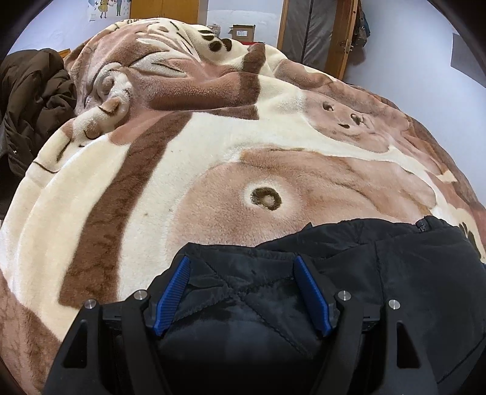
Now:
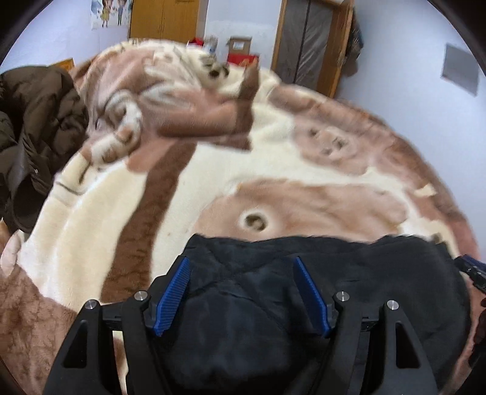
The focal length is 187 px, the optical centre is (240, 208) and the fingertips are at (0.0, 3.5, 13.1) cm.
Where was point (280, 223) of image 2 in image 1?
[299, 200]
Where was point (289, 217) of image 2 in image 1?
[310, 193]
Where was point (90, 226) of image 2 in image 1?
[58, 206]
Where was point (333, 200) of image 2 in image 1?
[359, 175]
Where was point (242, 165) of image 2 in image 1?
[246, 132]
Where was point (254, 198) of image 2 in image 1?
[263, 168]
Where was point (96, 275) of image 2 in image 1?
[56, 267]
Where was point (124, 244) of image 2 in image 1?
[91, 227]
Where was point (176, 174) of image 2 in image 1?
[164, 143]
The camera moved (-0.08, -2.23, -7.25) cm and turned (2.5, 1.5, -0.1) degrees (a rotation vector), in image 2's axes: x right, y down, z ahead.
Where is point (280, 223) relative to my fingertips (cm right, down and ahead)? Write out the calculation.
In image 1: (299, 200)
Lens distortion: small
Without the rotation = (299, 200) rotated by (-2.5, -1.5, 0.1) degrees = (294, 208)
Disparity in y = 208 - 223 = -15 px
Pixels from centre = 208 - 208 = 0 px
Depth = (focal length * move down - pixels from centre * move ahead) / disparity = (187 * (-2.23) - 0 * (-7.25)) / (-15) = (-417.01 - 0) / (-15) = -417.01 / (-15) = 27.8 cm
Right of the camera ~ 6.1 cm
Down from the camera ~ 2.2 cm
From the fingertips = (right, down, depth) - fingertips = (6.1, 2.2, 27.8) - (0.0, 3.5, 13.1) = (6.1, -1.3, 14.7) cm
Would closing now pinch that exact spot? no
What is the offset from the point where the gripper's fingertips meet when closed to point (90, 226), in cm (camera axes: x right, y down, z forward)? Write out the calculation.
In image 1: (58, 206)
Lens distortion: too large to triangulate
Depth by eye ~ 21.2 cm
Right of the camera ~ -22.4 cm
Down from the camera ~ 2.6 cm
From the fingertips = (right, down, depth) - fingertips = (-22.4, 2.6, 21.2) - (0.0, 3.5, 13.1) = (-22.4, -0.9, 8.1) cm
Would closing now pinch that exact spot? no
